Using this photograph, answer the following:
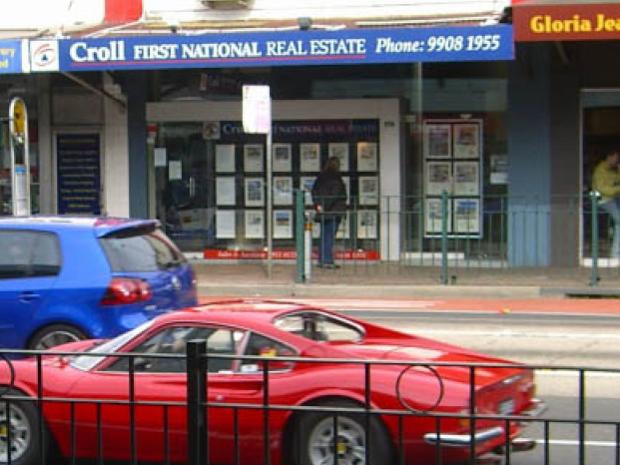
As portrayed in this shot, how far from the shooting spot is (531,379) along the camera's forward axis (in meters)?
7.16

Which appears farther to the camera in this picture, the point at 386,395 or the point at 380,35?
the point at 380,35

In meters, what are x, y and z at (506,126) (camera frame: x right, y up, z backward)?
(3.48, 1.88, -22.25)

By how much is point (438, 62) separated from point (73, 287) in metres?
12.5

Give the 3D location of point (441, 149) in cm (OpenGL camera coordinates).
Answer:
(239, 151, -2288)

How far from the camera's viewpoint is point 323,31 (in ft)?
69.7

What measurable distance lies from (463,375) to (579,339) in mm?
7484

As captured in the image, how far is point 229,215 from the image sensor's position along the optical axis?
78.9 ft

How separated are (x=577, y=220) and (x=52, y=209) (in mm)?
10215

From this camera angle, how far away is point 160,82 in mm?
24009

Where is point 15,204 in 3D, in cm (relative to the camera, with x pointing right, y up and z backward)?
(-482, 47, -2081)

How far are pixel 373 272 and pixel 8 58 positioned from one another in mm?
7592

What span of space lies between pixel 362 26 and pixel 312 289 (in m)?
4.83

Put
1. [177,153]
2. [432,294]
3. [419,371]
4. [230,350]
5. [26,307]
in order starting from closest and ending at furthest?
[419,371] → [230,350] → [26,307] → [432,294] → [177,153]

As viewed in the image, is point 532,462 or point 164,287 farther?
point 164,287

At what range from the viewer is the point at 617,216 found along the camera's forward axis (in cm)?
2026

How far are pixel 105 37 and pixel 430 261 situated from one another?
694cm

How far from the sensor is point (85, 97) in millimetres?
24570

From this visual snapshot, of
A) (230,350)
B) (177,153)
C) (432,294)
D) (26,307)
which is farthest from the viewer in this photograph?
(177,153)

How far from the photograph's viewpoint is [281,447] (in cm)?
640

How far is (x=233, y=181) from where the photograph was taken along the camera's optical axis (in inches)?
943

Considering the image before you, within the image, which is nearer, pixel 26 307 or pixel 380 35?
pixel 26 307

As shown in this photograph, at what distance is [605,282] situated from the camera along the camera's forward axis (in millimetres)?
19678
